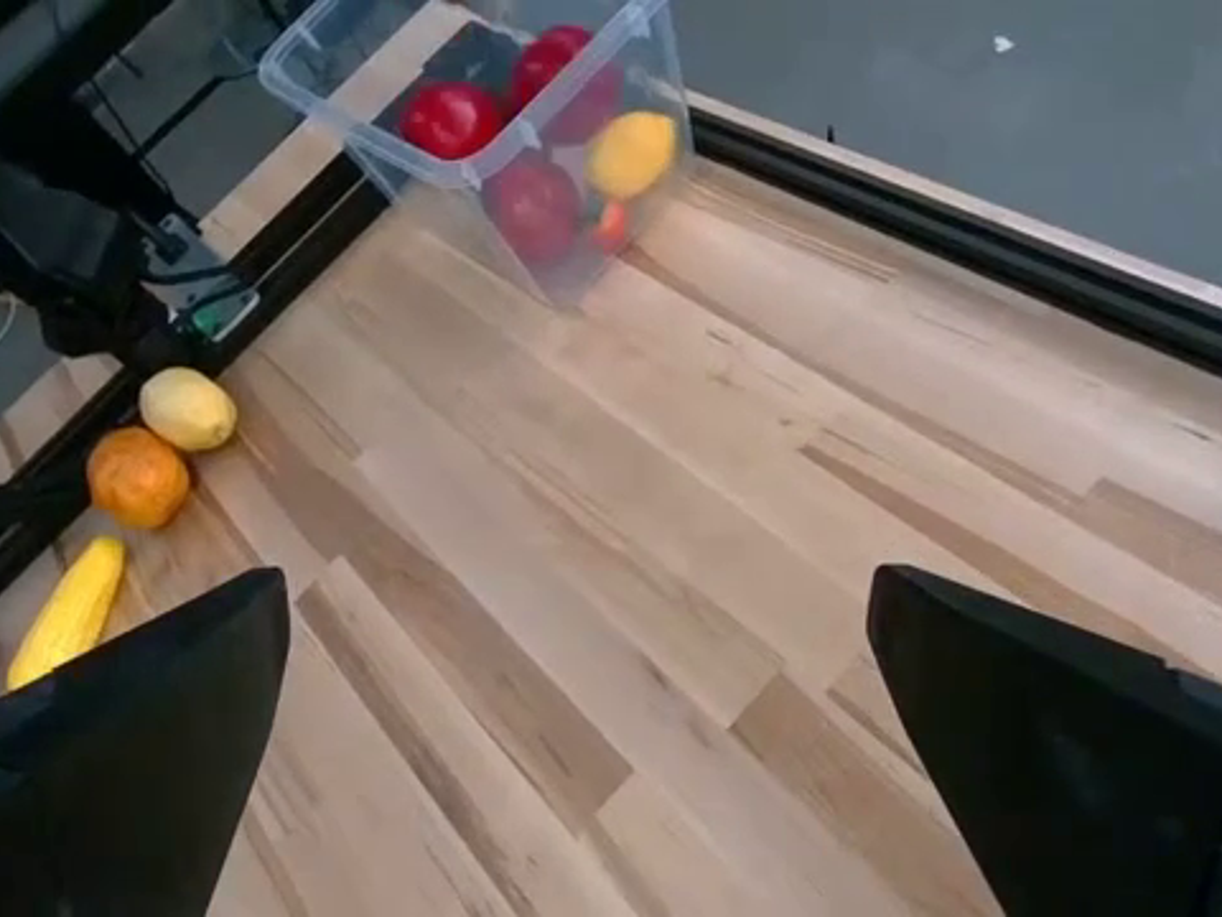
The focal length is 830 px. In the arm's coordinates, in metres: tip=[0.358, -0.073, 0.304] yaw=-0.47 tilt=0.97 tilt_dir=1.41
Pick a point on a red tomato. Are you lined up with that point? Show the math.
Red tomato: at (533, 199)
Spot straight below the gripper: (839, 847)
Offset right in the picture ≈ -0.092 m
Offset up in the picture ≈ 0.326 m
Picture right, in the arm's axes = (cos(yaw), sin(yaw)) = (cos(-0.47), sin(-0.47)) = (0.892, -0.453)
Picture up, in the arm's axes = (-sin(yaw), cos(yaw)) = (0.453, 0.892)
Move = offset right · picture right + offset up · picture up = -0.092 · (0.892, -0.453) + 0.326 · (0.453, 0.892) = (0.066, 0.332) m
Goal = tip + move = (0.358, -0.073) + (0.066, 0.332) = (0.424, 0.259) m
Distance to move = √(0.066² + 0.332²) = 0.338 m
Lined up (within 0.02 m)? 0.338 ≥ 0.02, so no
